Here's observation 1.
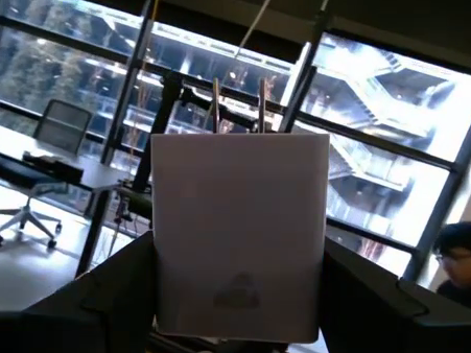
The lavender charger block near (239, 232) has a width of 4.4 cm.
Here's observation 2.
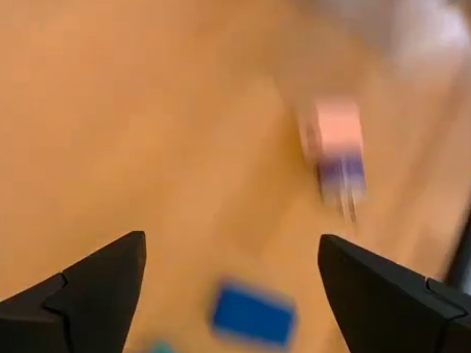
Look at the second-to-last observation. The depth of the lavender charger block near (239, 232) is 8.8 cm.
